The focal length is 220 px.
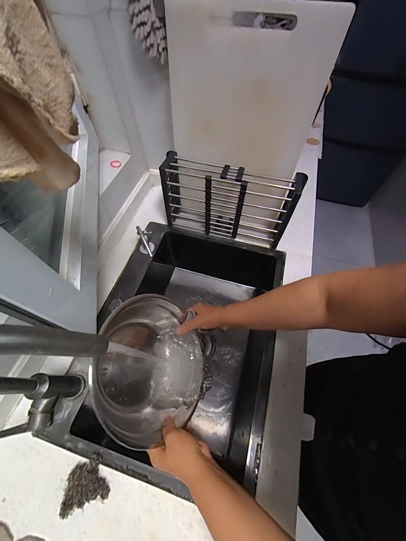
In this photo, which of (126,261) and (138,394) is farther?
(126,261)

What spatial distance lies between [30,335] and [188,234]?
57.4 centimetres

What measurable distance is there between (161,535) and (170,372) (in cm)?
24.8

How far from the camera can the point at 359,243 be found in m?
1.501

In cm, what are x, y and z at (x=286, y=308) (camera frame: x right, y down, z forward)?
(14.6, 6.7, 38.1)

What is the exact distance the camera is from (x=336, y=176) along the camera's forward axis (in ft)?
4.917

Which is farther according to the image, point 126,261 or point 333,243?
point 333,243

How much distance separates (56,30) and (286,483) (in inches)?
40.45

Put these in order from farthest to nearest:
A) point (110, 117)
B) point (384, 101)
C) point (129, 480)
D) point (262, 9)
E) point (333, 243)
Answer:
point (333, 243)
point (384, 101)
point (110, 117)
point (129, 480)
point (262, 9)

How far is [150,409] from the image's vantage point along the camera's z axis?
0.430 meters

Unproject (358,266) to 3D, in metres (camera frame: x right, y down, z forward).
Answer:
(1.042, -0.029, 1.458)

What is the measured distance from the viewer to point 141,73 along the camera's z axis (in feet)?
1.836

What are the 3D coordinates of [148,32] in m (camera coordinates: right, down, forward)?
(-0.112, -0.484, 0.442)

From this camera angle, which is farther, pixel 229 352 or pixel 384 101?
pixel 384 101

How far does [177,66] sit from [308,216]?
56.1cm

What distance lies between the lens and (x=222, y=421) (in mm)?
619

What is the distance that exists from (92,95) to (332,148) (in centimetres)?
133.0

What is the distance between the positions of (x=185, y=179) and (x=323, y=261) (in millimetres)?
1296

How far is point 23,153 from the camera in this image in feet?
0.503

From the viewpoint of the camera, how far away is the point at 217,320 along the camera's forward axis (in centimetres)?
46.7

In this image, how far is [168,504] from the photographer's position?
385 millimetres

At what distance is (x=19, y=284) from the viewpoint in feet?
0.732

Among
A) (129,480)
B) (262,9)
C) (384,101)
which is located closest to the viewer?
(262,9)
